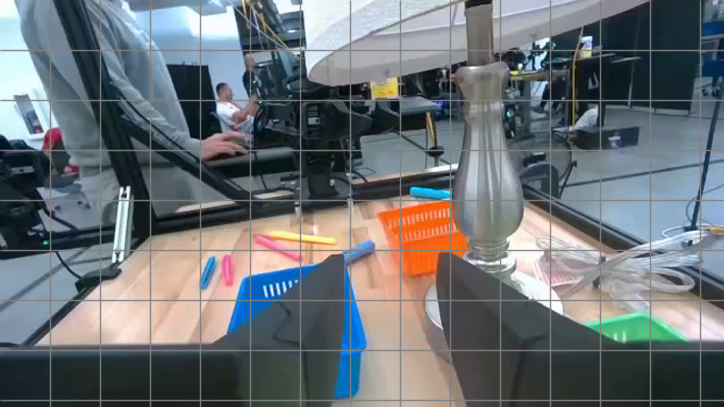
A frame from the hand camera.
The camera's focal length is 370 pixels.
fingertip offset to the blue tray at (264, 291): 11.5 cm left; 17.3 cm down; 24.8 cm forward
